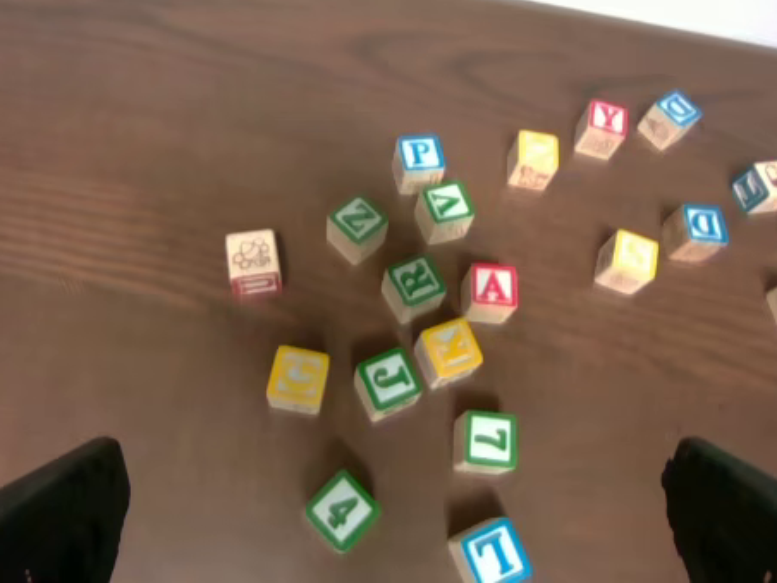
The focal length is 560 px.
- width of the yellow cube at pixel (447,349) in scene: 0.037 metres
